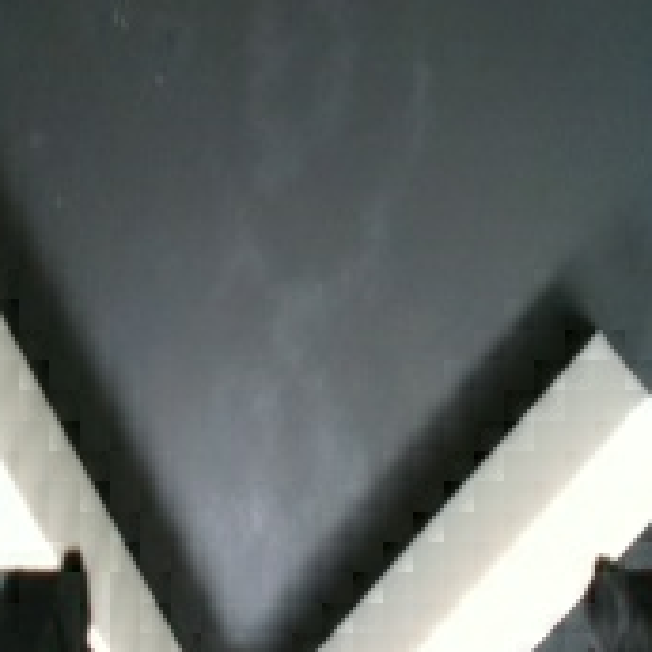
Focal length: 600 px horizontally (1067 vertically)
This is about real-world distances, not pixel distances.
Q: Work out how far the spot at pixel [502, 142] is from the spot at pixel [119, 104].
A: 11.6 cm
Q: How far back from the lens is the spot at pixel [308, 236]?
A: 18.7 cm
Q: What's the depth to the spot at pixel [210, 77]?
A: 17.6 cm
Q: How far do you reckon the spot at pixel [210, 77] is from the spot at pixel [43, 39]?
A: 4.8 cm
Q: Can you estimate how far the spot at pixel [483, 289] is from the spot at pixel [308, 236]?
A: 5.7 cm
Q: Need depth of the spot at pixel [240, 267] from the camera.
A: 18.7 cm
